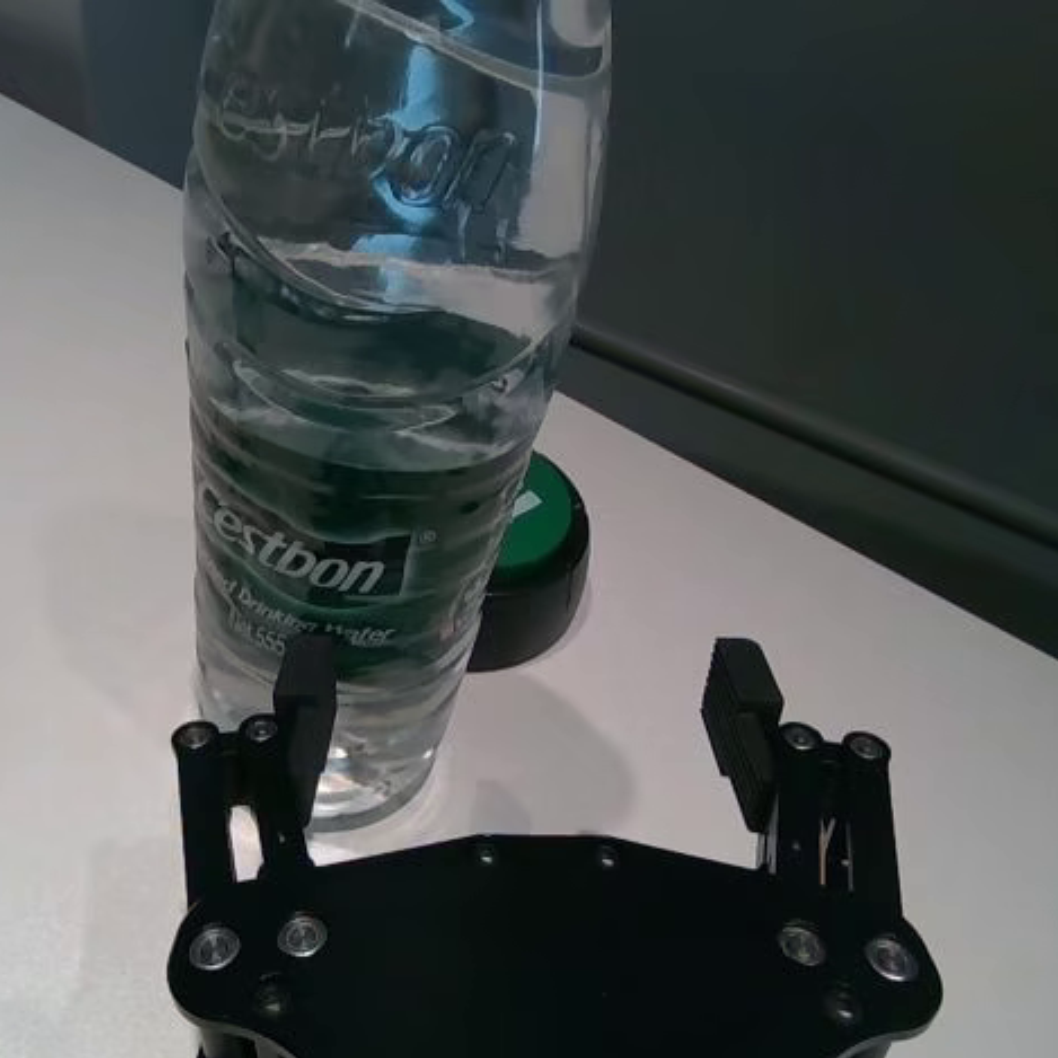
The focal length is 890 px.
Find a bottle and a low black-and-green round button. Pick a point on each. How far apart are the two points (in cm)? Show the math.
Bottle: at (395, 168), depth ≈ 11.4 cm
Low black-and-green round button: at (540, 574), depth ≈ 27.5 cm
Difference across the image ≈ 6.6 cm
Depth difference = 27.5 - 11.4 = 16.1 cm
Distance = √(difference across the image² + depth difference²) = √(6.6² + 16.1²) = 17.4 cm
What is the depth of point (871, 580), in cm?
35.0
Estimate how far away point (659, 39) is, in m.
0.507
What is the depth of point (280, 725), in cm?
14.9
